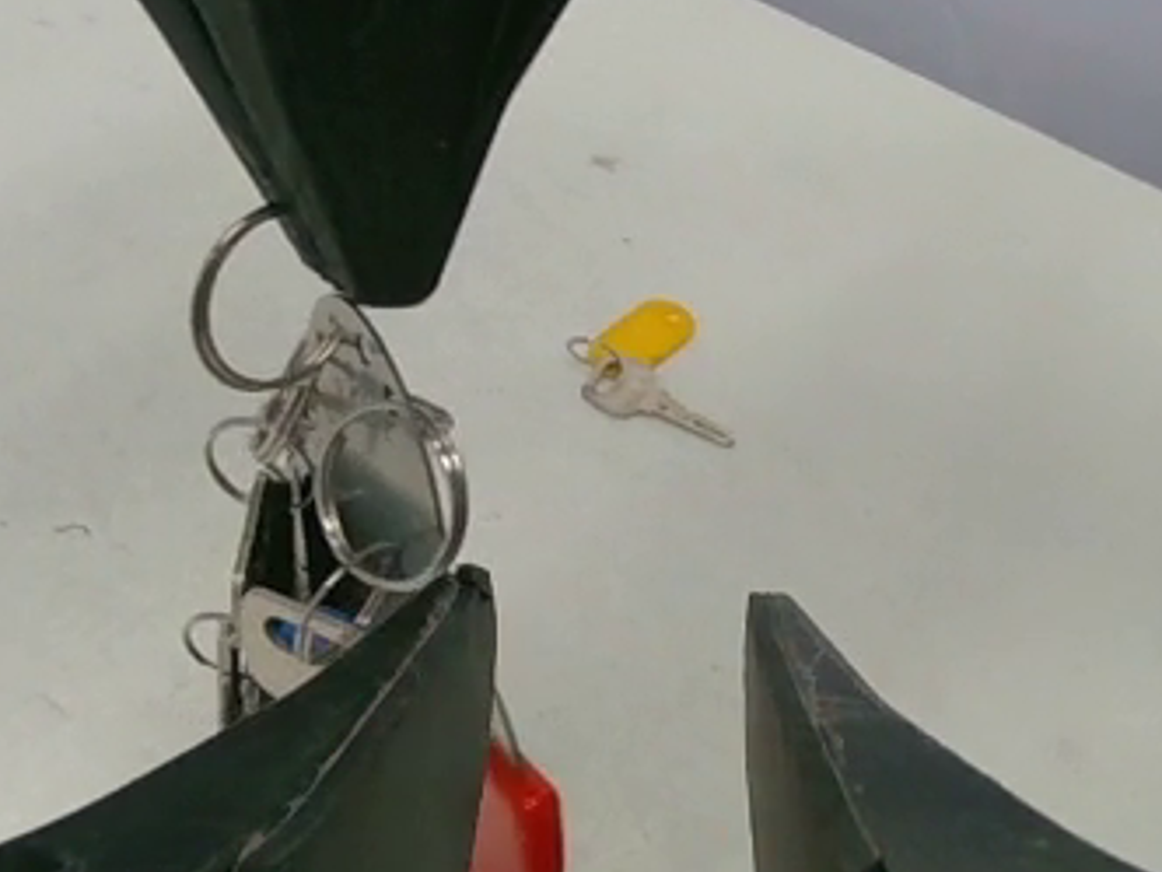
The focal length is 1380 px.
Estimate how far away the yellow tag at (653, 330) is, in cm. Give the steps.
True span: about 3.3 cm
Edge pixels: (603, 330), (694, 330)
Span in pixels = 694 - 603 = 91 px
Depth = focal length * true span / span in pixels = 1380 * 3.3 / 91 = 50.0 cm
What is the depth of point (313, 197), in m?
0.15
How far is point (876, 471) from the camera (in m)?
0.46
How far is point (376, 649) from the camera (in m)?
0.12
